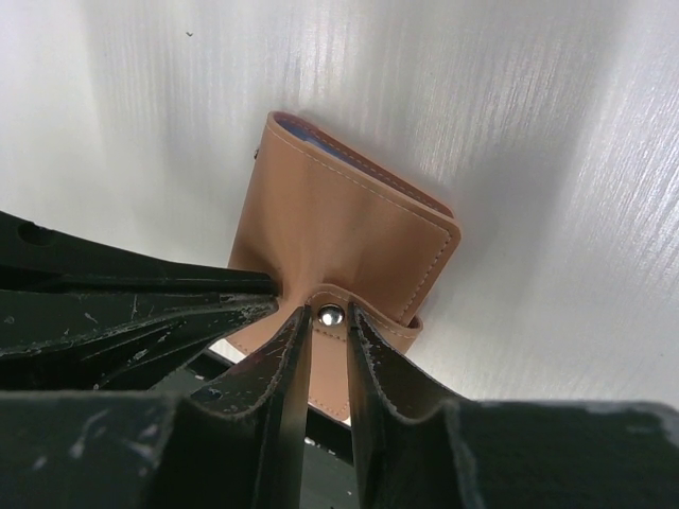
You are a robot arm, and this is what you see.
### Which of pixel (x=510, y=370) or pixel (x=20, y=209) is the shorter distance from the camera?
Pixel (x=510, y=370)

### Compute the depth difference, pixel (x=309, y=161) minus pixel (x=564, y=81). Give it in mm. Roughly is fine. Say it as you would aloud.
Twenty-seven millimetres

### distance camera pixel (x=97, y=260)
Give it in mm. Roughly is fine. Say it as you would aloud.
One hundred twenty-six millimetres

